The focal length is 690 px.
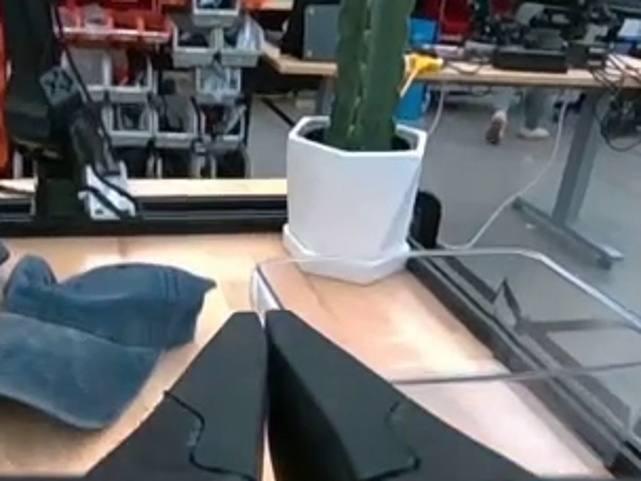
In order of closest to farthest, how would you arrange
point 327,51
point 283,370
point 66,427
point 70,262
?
point 283,370, point 66,427, point 70,262, point 327,51

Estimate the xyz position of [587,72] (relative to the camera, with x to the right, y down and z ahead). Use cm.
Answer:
(101.9, -66.0, 289.1)

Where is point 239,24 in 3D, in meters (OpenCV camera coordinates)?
(-0.273, -0.716, 2.231)

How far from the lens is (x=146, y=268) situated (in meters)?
0.54

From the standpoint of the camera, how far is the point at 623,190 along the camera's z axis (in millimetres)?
4101

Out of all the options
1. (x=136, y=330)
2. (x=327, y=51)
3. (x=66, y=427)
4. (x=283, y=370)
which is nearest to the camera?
(x=283, y=370)

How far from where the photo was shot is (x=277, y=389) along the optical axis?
0.09m

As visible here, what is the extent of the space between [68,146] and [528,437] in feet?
1.63

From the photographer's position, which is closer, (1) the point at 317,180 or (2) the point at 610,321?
(2) the point at 610,321

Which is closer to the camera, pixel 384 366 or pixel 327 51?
pixel 384 366

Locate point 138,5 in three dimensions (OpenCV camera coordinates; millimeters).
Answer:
(-609, -787, 2190)

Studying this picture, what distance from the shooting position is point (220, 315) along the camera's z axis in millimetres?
615

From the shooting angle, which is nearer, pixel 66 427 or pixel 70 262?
pixel 66 427

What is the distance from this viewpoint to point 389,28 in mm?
644

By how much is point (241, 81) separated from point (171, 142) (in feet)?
1.08

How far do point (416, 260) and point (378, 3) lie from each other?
0.866ft

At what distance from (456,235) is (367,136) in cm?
265.1

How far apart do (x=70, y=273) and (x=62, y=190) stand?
113 millimetres

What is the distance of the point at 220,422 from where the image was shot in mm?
68

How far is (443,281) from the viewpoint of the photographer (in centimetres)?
70.3

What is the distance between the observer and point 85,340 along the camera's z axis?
48.1cm

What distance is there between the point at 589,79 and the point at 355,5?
2402 mm

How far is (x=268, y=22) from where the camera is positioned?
253.7 cm
